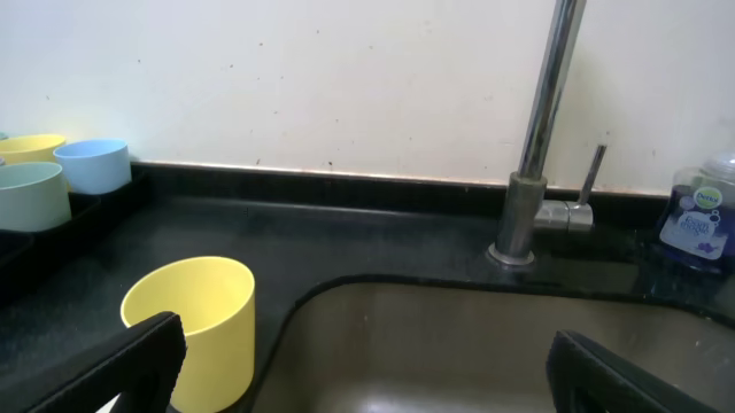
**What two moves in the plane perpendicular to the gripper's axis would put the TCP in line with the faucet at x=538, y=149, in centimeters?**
To line the gripper up with the faucet at x=538, y=149 in its own frame, it should move 15.8 centimeters to the right and 4.2 centimeters down.

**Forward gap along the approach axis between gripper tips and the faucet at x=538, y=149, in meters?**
The fingertips would draw level with the faucet at x=538, y=149 after a forward move of 0.275 meters.

